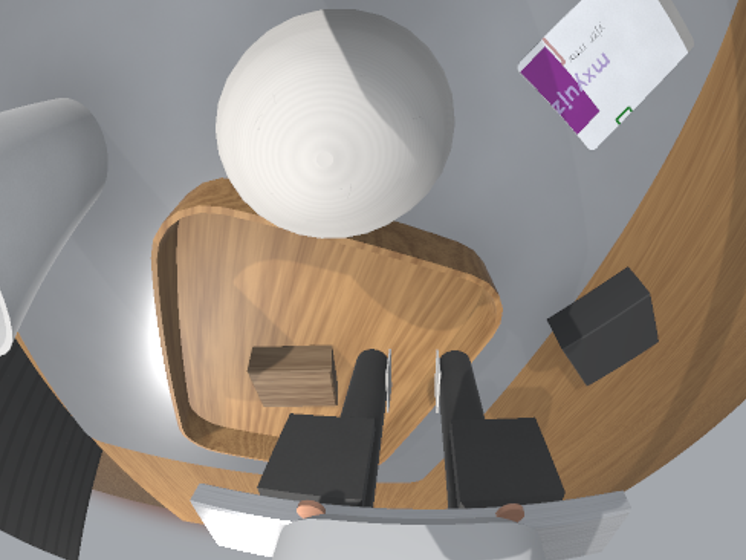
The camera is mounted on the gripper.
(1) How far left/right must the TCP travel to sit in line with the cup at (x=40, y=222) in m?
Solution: 0.117 to the left
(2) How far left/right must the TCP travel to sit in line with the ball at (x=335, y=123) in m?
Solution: 0.015 to the left
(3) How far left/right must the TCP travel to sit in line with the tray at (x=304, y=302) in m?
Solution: 0.055 to the left
